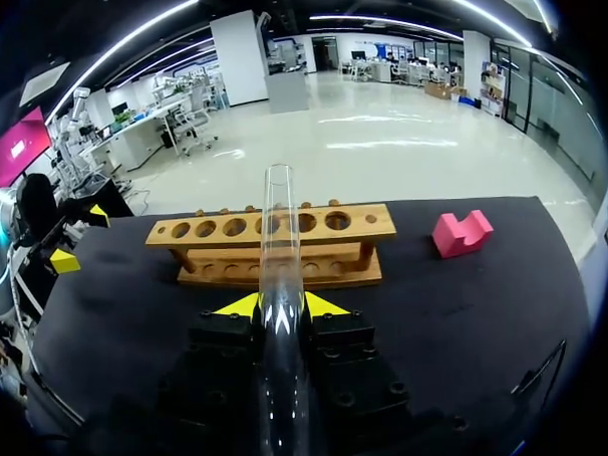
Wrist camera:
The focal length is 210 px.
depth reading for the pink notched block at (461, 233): 0.20 meters
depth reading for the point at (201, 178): 2.03 meters
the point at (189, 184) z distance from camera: 1.97 meters
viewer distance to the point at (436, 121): 2.79 meters
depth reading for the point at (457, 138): 2.34 meters
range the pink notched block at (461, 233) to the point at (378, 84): 6.19 meters
